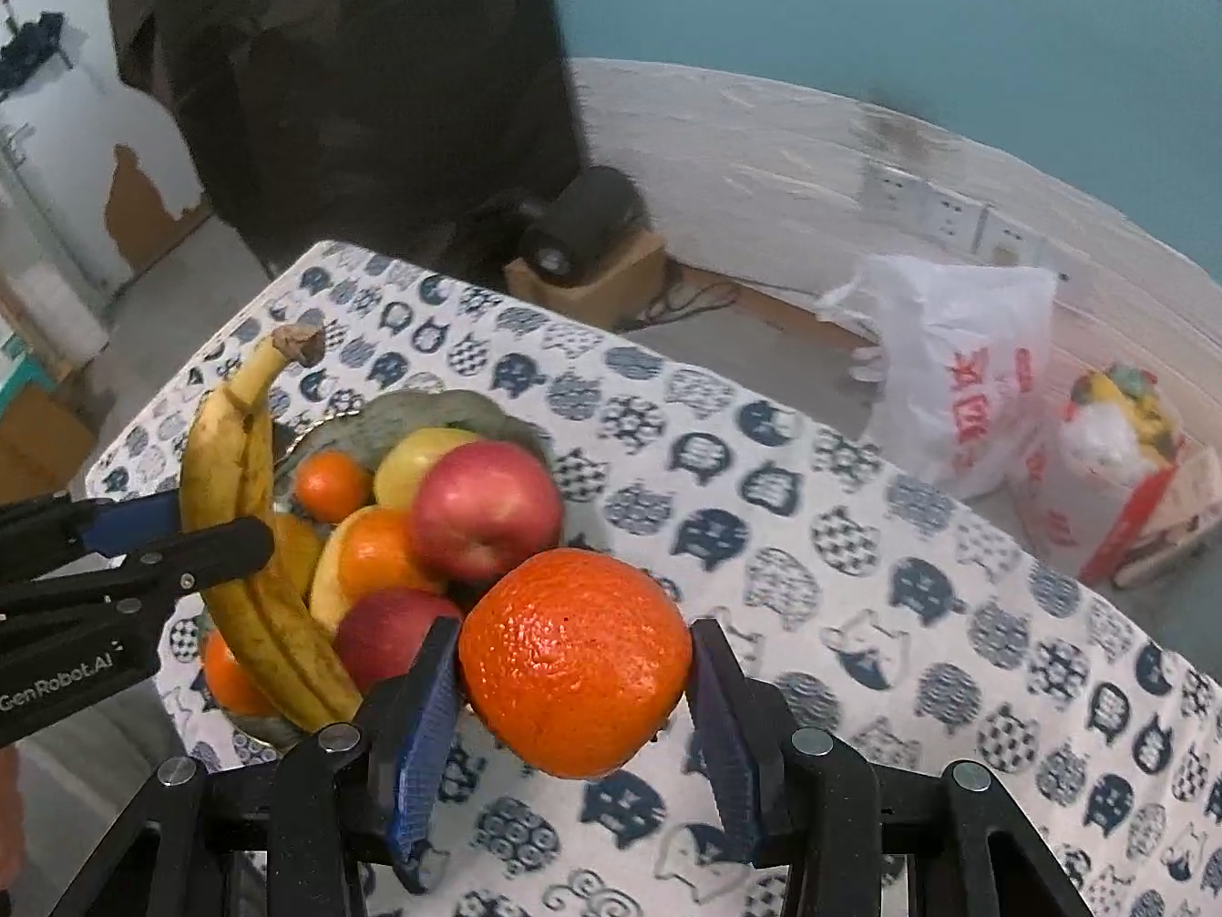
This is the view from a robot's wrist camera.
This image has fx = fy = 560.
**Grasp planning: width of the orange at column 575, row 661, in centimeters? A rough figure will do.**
4

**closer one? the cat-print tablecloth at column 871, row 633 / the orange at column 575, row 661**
orange

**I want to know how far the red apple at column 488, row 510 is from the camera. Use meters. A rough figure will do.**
0.25

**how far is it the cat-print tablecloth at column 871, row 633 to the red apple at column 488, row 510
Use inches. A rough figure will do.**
8

